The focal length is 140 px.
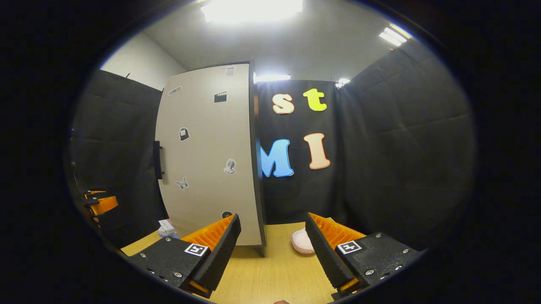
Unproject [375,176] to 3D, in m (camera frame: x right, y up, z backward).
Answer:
(0.596, -0.137, -0.597)

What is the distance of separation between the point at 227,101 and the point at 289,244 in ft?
2.406

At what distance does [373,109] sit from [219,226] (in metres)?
0.929

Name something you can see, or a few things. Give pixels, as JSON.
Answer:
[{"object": "wooden table", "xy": [270, 275]}]

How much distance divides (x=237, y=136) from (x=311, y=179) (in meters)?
0.670

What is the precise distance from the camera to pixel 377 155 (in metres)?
0.596

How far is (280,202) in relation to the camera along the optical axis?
0.861m

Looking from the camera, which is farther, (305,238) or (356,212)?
(356,212)

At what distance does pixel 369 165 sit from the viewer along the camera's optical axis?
65.4 centimetres

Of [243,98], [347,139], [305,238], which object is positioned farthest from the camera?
[347,139]

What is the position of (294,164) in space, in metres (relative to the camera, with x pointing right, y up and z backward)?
(0.154, -0.068, -0.893)

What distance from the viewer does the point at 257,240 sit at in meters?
0.368

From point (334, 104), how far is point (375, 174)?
2.333 feet

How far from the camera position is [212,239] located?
0.088m

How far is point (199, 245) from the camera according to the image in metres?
0.067

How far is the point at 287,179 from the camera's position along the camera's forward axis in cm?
87.9

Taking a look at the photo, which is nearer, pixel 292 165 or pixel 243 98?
pixel 243 98

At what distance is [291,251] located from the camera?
47.0cm
